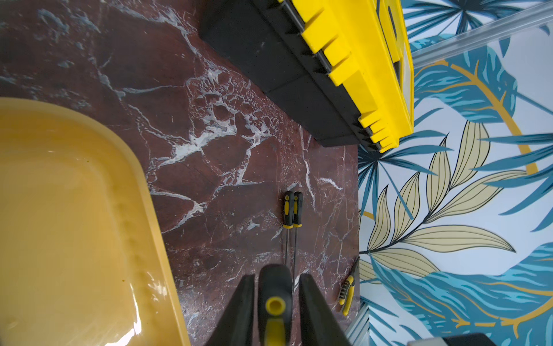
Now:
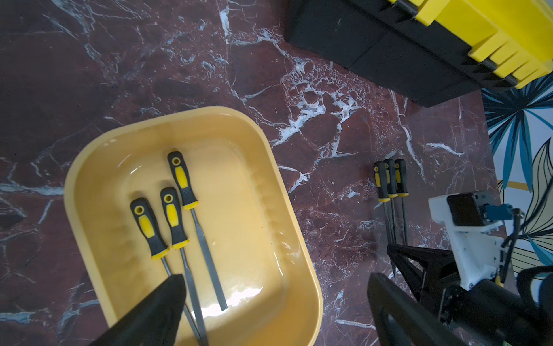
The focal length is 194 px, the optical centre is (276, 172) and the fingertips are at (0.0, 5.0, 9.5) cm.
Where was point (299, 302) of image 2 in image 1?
out of view
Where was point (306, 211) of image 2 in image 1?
[195, 250]
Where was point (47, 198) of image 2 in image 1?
out of view
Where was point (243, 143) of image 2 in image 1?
[104, 160]
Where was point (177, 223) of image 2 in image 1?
out of view
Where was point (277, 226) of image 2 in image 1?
[146, 277]
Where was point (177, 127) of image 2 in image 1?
out of view
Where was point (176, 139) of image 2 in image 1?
out of view
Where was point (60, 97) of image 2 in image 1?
out of view
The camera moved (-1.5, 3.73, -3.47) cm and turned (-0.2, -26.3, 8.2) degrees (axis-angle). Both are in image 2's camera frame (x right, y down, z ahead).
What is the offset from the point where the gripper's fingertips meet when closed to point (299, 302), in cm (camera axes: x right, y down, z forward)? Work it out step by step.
Same point in image 1: out of view, so can't triangulate
Estimated depth ~ 22.1 cm
Right of the camera ~ 2.7 cm
Down from the camera ~ 13.9 cm
Offset = (right, down, depth) - fingertips = (2.7, 13.9, 22.1) - (0.0, 5.0, 9.5) = (2.7, 8.9, 12.6) cm
Would closing now pinch that exact spot? no
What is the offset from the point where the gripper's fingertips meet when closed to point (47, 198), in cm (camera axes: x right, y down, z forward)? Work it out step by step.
Same point in image 1: out of view, so can't triangulate
Estimated depth ~ 18.3 cm
Right of the camera ~ -21.6 cm
Down from the camera ~ 2.3 cm
Offset = (right, down, depth) - fingertips = (-21.6, 2.3, 18.3) - (0.0, 5.0, 9.5) = (-21.6, -2.7, 8.8) cm
Would closing now pinch that exact spot? no
